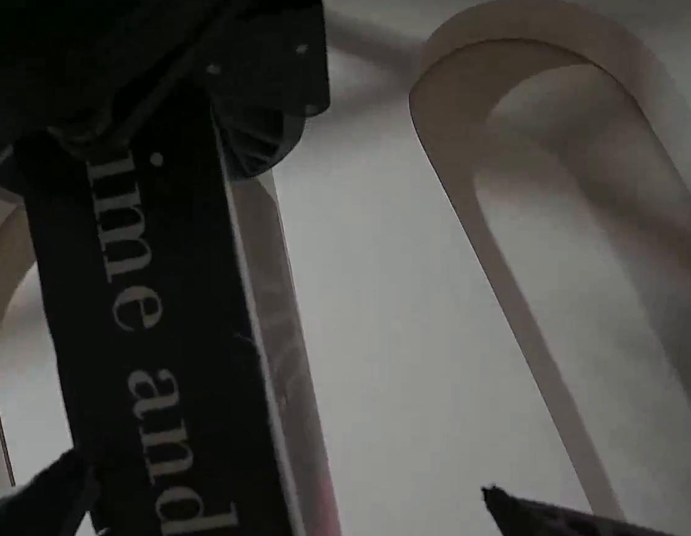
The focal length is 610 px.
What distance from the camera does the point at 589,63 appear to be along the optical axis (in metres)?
1.97

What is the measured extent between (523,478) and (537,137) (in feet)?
3.40

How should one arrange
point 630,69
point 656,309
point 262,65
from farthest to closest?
point 630,69 > point 656,309 > point 262,65

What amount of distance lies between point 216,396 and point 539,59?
2083mm

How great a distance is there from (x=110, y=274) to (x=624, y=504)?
166.9 cm

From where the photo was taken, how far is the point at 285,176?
1.53 meters

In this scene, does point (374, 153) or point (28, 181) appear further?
point (374, 153)

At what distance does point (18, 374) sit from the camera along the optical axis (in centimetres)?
149.5

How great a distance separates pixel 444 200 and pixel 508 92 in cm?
58.6

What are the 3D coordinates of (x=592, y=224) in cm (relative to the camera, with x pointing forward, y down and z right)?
(175.6, -13.1, 71.2)

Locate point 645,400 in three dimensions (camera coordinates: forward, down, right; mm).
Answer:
(1571, 342, 803)

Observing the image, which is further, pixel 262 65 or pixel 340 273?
pixel 340 273

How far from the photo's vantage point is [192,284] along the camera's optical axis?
105 millimetres

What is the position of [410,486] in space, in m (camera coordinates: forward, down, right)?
(1.274, 0.473, 0.149)

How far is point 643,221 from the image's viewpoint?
176.9 cm

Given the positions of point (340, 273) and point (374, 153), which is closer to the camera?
point (340, 273)

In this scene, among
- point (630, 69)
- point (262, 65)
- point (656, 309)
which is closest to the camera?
point (262, 65)

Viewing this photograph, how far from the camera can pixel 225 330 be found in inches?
4.12

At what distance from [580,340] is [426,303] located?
1.623 ft

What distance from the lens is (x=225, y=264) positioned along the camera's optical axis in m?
0.11

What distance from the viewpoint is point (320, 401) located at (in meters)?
1.32

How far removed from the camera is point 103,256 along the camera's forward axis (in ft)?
0.34

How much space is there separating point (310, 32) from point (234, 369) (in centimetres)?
5.8
